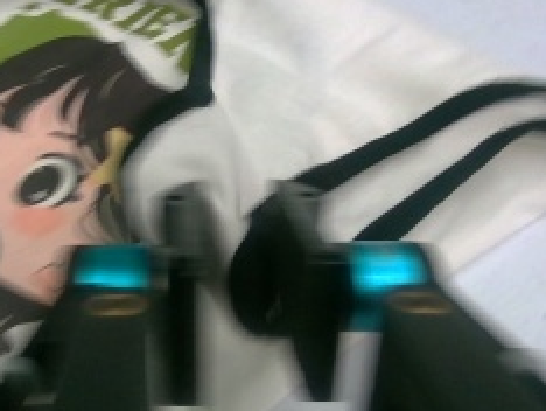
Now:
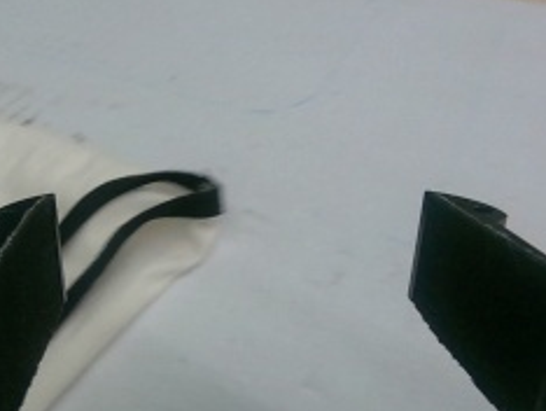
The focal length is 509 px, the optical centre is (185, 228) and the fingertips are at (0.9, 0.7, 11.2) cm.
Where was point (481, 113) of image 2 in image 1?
out of view
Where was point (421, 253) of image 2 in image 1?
out of view
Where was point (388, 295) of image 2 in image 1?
out of view
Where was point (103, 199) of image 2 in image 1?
[484, 101]
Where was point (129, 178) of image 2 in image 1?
[521, 82]
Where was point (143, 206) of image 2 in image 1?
[521, 120]
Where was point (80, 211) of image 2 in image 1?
[446, 110]
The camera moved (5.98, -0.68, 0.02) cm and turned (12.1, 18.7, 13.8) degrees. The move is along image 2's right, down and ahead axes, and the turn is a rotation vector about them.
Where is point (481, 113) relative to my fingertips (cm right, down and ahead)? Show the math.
In image 1: out of view, so can't triangulate
Depth: about 24.2 cm
Right of the camera = (x - centre x) * depth / focal length = (481 - 185) * 24.2 / 509 = 14.1 cm
Down from the camera = (y - centre y) * depth / focal length = (113 - 228) * 24.2 / 509 = -5.5 cm
Offset = (right, down, depth) - fingertips = (14.1, -5.5, 24.2) - (0.9, 0.7, 11.2) = (13.2, -6.2, 13.0) cm
Between the fingers? no
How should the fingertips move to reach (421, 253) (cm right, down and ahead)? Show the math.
In image 1: out of view, so can't triangulate
Depth: about 9.9 cm
Right of the camera = (x - centre x) * depth / focal length = (421 - 185) * 9.9 / 509 = 4.6 cm
Down from the camera = (y - centre y) * depth / focal length = (253 - 228) * 9.9 / 509 = 0.5 cm
Offset = (right, down, depth) - fingertips = (4.6, 0.5, 9.9) - (0.9, 0.7, 11.2) = (3.7, -0.2, -1.3) cm
Between the fingers? maybe
